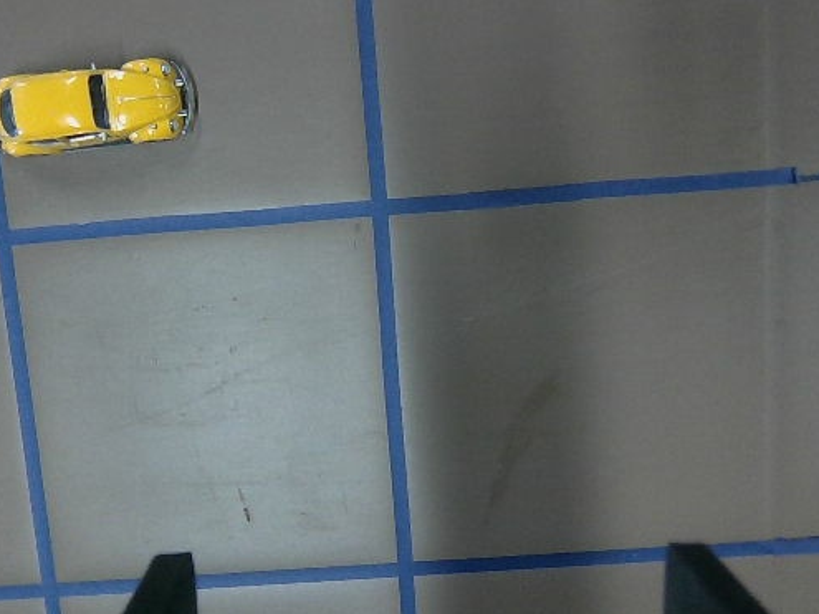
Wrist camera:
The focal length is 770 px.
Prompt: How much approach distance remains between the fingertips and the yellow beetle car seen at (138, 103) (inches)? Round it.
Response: 12 inches

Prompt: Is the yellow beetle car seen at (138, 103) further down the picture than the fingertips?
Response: no

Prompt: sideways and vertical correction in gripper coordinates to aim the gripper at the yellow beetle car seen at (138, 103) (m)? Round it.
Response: 0.15 metres to the left, 0.13 metres up

